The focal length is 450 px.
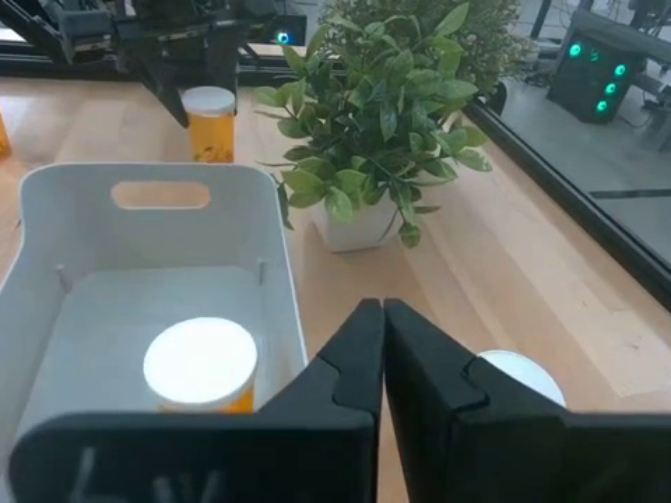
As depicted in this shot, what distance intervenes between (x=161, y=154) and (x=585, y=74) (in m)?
3.864

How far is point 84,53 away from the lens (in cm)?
36.1

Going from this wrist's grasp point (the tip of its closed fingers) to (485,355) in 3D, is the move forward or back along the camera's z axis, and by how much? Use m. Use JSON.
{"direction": "forward", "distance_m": 0.108}

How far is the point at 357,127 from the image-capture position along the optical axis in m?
0.303

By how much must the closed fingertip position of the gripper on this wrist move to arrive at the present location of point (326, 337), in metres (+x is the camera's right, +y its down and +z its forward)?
(-0.018, 0.038, 0.192)

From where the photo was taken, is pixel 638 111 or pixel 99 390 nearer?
pixel 99 390

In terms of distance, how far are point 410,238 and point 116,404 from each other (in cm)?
20.6

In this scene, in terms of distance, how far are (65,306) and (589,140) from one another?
3573 millimetres

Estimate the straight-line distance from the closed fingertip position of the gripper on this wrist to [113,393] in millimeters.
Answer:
206

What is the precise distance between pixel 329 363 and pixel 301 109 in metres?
0.272

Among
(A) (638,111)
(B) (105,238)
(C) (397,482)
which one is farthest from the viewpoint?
(A) (638,111)

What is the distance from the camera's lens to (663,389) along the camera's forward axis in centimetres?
29.9

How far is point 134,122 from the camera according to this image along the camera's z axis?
1.674 ft

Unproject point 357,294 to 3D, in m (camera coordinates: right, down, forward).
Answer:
(0.016, 0.031, 0.335)

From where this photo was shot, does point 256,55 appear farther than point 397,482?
Yes

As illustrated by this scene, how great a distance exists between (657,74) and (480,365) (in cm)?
421.7

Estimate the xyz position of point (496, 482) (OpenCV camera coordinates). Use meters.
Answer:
(0.017, 0.024, 0.047)

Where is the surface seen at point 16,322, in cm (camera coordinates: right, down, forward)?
(-16.3, 3.6, 23.3)

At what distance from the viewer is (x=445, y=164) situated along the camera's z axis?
0.318 metres

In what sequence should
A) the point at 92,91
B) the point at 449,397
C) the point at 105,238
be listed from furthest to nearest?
the point at 92,91 > the point at 105,238 > the point at 449,397

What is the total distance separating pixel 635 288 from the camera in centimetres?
37.7

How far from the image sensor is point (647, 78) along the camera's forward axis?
335.5cm

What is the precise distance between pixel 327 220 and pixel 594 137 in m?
3.521

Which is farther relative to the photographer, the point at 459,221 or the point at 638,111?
the point at 638,111

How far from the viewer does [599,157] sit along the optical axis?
2.955 metres

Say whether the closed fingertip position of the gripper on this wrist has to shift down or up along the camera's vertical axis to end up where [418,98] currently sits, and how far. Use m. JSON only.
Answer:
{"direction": "up", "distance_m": 0.113}

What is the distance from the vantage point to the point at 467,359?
74 millimetres
